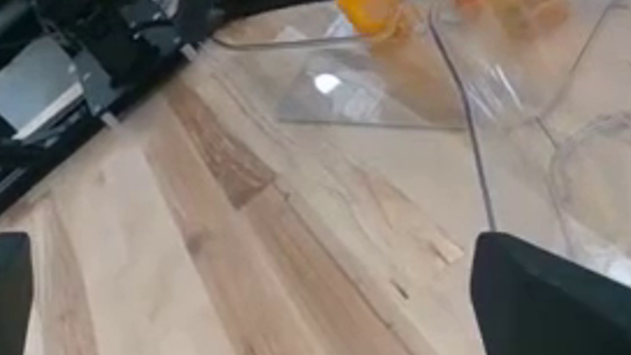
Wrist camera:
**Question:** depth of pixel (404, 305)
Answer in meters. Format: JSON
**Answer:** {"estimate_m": 0.392}

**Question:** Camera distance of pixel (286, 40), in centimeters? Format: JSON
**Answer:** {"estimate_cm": 66.3}

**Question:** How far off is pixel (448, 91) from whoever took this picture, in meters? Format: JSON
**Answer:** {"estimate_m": 0.491}

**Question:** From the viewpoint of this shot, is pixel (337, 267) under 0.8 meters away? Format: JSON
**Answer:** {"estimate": true}

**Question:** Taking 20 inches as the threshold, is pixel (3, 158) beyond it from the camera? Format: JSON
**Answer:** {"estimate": true}

